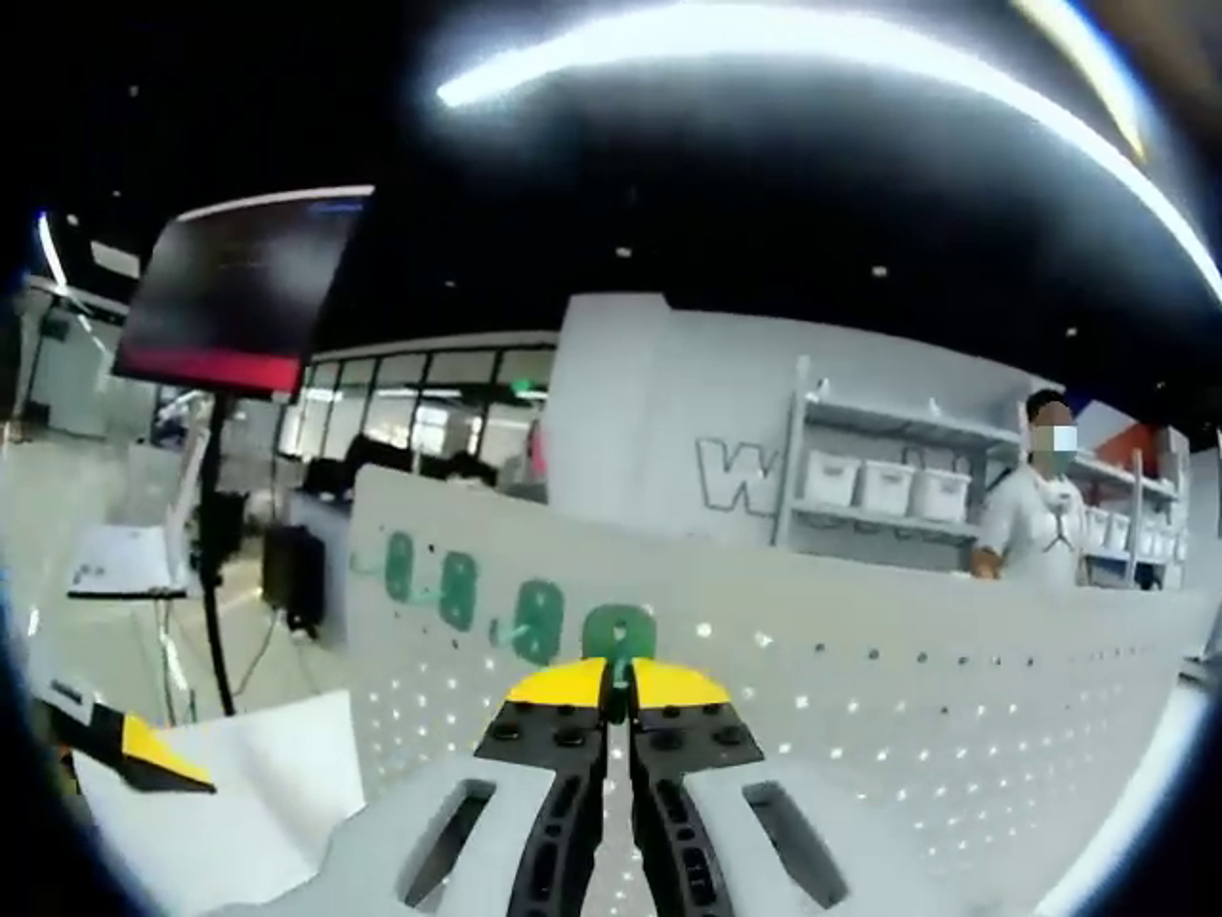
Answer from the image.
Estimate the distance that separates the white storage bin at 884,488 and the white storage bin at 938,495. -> about 0.308 meters
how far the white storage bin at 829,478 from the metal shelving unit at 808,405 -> about 0.419 meters
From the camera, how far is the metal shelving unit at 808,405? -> about 1.978 meters
